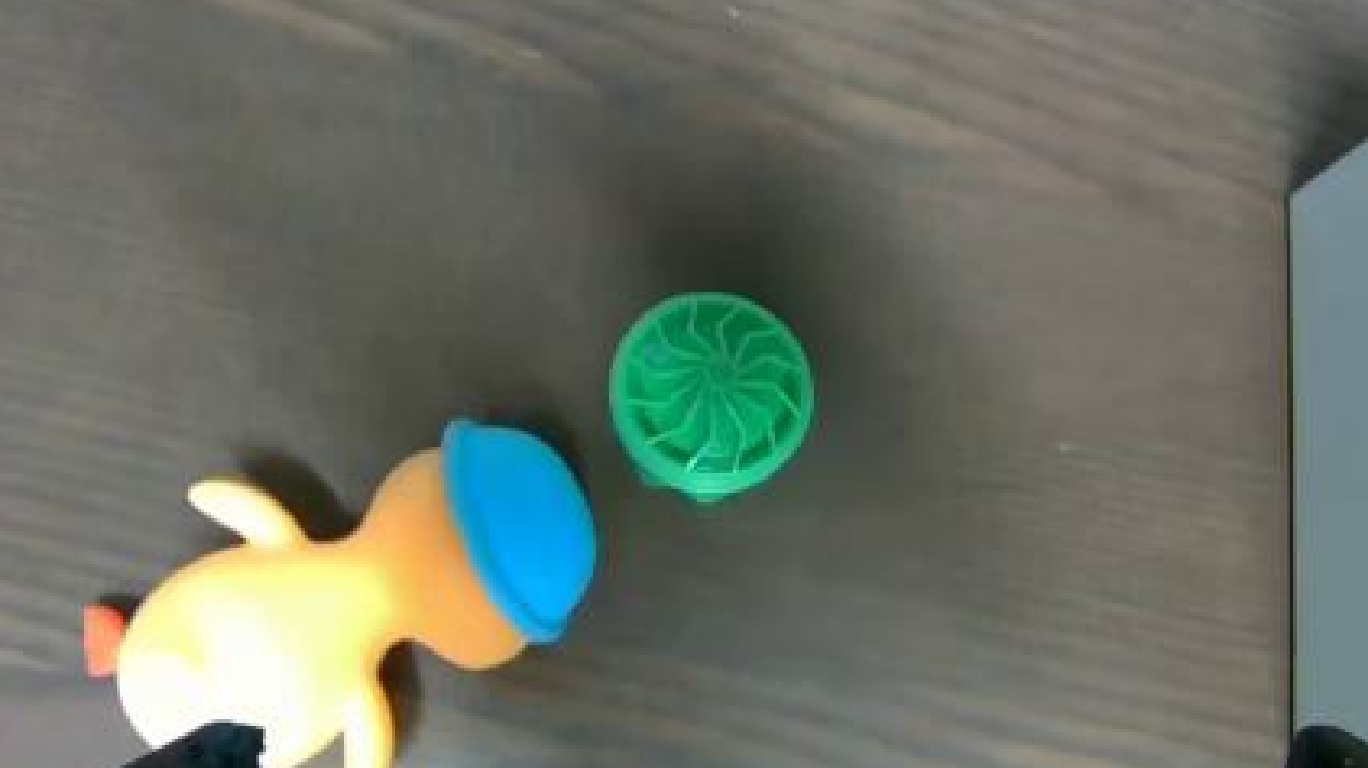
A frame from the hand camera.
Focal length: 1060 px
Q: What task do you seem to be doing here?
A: You seem to be positioning your gripper over a table to pick up one of the small objects on it.
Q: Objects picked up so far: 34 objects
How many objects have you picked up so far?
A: You have picked up 34 objects so far.
Q: Would you mind estimating how wide the green ribbed disc at (711, 390) is? Tell me briefly.
A: Approximately 5.1 cm.
Q: How far into the scene is the green ribbed disc at (711, 390), counting from the camera? Answer in a sentence.
A: It's roughly 26.3 cm from the lens.
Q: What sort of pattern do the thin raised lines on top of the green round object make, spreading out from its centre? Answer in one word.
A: Spiral
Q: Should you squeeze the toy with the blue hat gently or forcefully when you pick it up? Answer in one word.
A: Gently
